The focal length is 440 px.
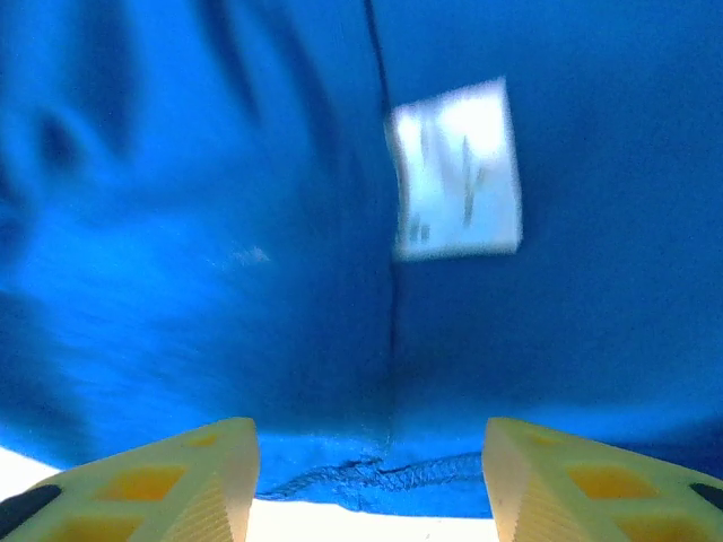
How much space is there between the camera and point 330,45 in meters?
0.095

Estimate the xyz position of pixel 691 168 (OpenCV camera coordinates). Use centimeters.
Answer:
(7.3, -2.4, 9.7)

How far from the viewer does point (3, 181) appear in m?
0.109

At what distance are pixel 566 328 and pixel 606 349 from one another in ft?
0.037

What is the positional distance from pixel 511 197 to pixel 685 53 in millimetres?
44

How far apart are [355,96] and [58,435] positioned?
0.428 feet

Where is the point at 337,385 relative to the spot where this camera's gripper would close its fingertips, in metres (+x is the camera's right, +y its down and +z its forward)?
(-0.008, -0.005, 0.027)

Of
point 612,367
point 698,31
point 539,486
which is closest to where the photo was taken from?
point 539,486

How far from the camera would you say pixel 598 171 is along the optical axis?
0.325 ft

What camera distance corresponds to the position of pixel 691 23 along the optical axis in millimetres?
88

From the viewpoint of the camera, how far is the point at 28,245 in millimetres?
113

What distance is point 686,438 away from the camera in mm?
113

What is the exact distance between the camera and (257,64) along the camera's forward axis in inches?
3.86

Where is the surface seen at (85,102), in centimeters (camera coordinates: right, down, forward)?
(-6.5, -4.1, 10.2)

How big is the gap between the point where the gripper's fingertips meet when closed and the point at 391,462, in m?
0.038

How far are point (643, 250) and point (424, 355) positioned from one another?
2.28 inches

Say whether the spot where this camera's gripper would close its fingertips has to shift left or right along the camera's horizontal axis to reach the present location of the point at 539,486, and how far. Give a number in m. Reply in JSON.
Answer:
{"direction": "right", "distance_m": 0.025}

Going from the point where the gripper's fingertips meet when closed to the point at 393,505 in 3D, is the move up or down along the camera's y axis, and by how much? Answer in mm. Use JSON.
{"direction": "down", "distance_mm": 33}

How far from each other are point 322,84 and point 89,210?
0.066m

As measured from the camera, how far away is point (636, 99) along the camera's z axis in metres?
0.094

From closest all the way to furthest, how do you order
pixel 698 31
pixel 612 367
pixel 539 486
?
pixel 539 486 < pixel 698 31 < pixel 612 367

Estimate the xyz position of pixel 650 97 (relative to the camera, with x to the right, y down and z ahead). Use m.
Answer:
(0.062, -0.038, 0.094)

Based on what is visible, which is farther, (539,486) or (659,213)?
(659,213)

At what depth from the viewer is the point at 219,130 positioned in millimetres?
103

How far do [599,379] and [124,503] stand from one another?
106 mm

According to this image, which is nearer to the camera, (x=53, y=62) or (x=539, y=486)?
(x=539, y=486)

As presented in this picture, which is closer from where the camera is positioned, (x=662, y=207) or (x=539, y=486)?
(x=539, y=486)
